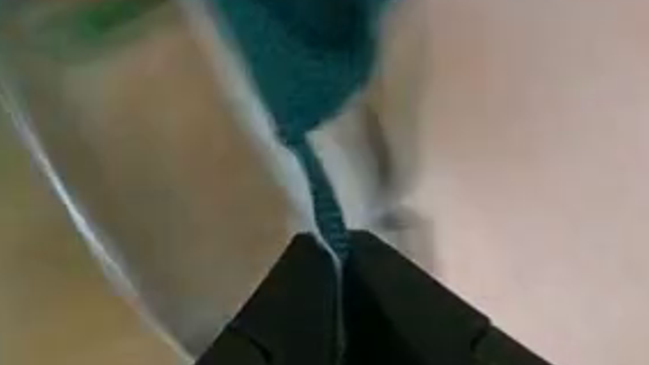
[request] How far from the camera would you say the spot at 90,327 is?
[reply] 0.209 metres
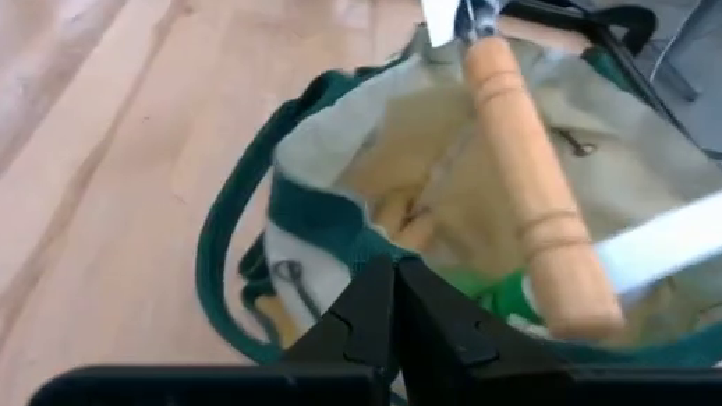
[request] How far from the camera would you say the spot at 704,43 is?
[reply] 3.121 metres
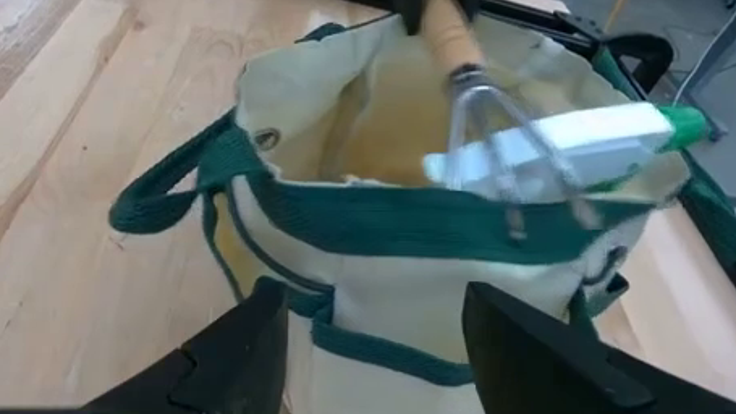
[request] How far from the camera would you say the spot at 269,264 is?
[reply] 0.142 metres
